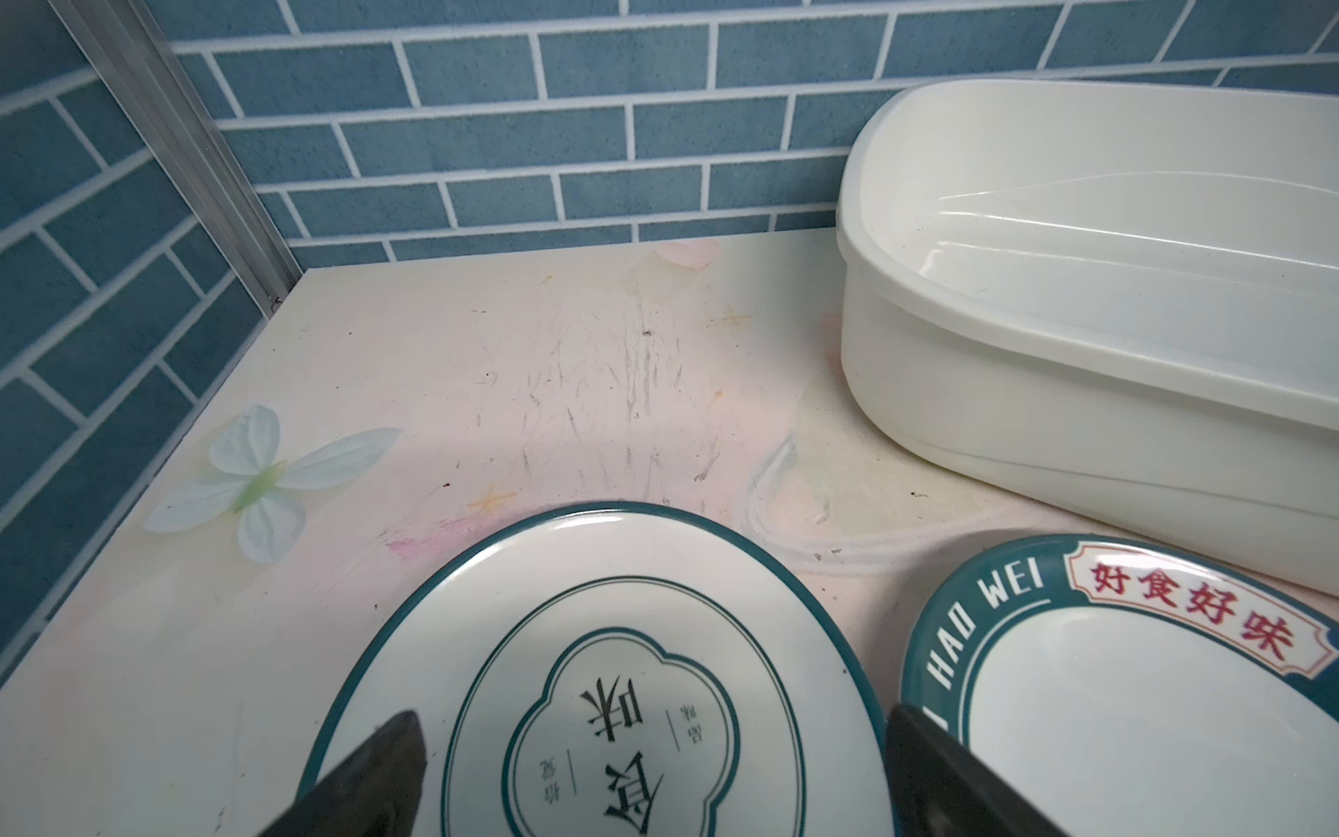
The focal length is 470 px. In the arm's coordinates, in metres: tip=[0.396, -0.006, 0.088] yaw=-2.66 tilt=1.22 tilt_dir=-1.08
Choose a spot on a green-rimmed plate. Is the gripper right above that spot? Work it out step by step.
Green-rimmed plate: at (634, 687)
Going straight down, the gripper lands at: (652, 805)
Offset right in the picture ≈ -0.006 m
Offset up in the picture ≈ 0.034 m
Picture right, in the arm's axes = (cos(yaw), sin(yaw)) = (cos(-2.66), sin(-2.66)) = (-0.886, -0.463)
Picture up, in the arm's axes = (-sin(yaw), cos(yaw)) = (0.463, -0.886)
Move = offset right × picture right + offset up × picture up = -0.006 × (-0.886, -0.463) + 0.034 × (0.463, -0.886) = (0.021, -0.027) m
New position = tip + move = (0.396, -0.006) + (0.021, -0.027) = (0.417, -0.033) m
Length of the move = √(0.021² + (-0.027)²) = 0.034 m
Lined up (within 0.02 m)? 0.034 ≥ 0.02, so no
